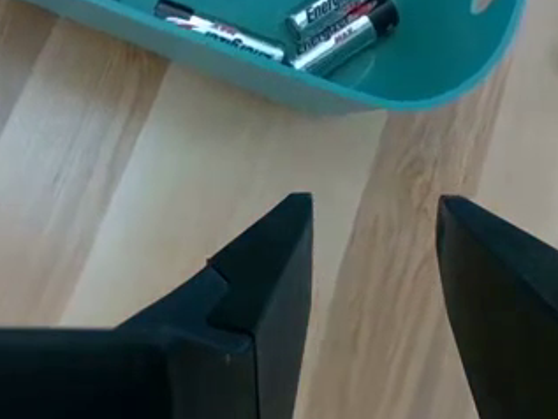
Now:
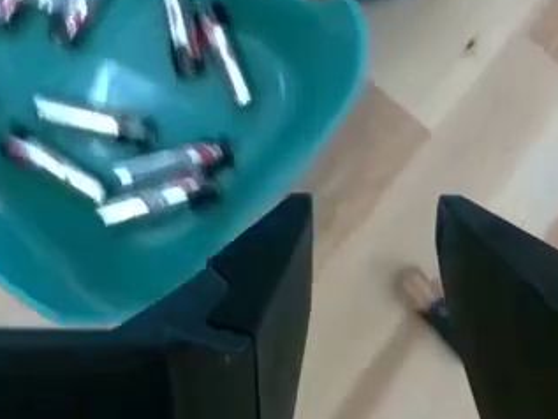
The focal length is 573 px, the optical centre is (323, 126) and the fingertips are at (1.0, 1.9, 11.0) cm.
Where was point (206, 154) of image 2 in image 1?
out of view
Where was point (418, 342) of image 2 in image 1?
out of view
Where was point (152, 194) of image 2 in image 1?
[337, 29]
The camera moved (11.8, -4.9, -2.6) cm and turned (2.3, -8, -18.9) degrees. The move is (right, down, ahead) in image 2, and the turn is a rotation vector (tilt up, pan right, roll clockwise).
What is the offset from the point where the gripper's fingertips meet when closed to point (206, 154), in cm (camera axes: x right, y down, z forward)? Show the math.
In image 1: out of view, so can't triangulate
Depth ≈ 24.8 cm
Right of the camera = (x - centre x) × depth / focal length = (206 - 323) × 24.8 / 573 = -5.1 cm
Down from the camera = (y - centre y) × depth / focal length = (154 - 126) × 24.8 / 573 = 1.2 cm
From the fingertips = (right, down, depth) - fingertips = (-5.1, 1.2, 24.8) - (1.0, 1.9, 11.0) = (-6.1, -0.7, 13.8) cm
Between the fingers? no
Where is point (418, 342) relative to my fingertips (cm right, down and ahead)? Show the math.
In image 1: out of view, so can't triangulate
Depth ≈ 26.4 cm
Right of the camera = (x - centre x) × depth / focal length = (418 - 323) × 26.4 / 573 = 4.4 cm
Down from the camera = (y - centre y) × depth / focal length = (342 - 126) × 26.4 / 573 = 10.0 cm
From the fingertips = (right, down, depth) - fingertips = (4.4, 10.0, 26.4) - (1.0, 1.9, 11.0) = (3.4, 8.1, 15.4) cm
Between the fingers? no
